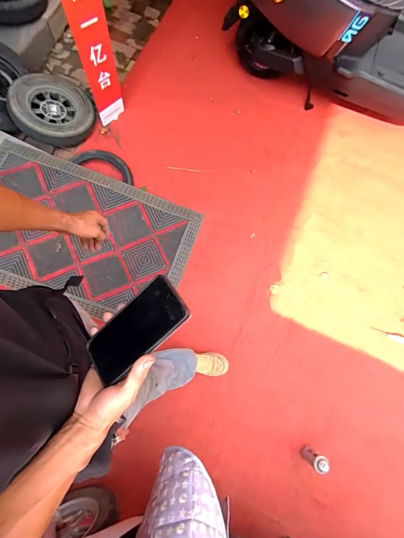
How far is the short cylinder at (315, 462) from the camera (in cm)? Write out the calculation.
Edges: (303, 446), (329, 472)
Actual size parallel to the image plane: about 15.8 cm
Size in the image = sqrt((329 - 303)^2 + (472 - 446)^2) = 37 px
Focal length: about 290 px
Distance from the camera = focal length * actual size / size in the image = 290 * 15.8 / 37 = 123.8 cm
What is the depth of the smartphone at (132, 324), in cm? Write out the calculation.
Edges: (94, 370), (177, 293)
Actual size parallel to the image plane: about 16.3 cm
Size in the image = sqrt((177 - 94)^2 + (370 - 293)^2) = 113 px
Distance from the camera = focal length * actual size / size in the image = 290 * 16.3 / 113 = 41.8 cm
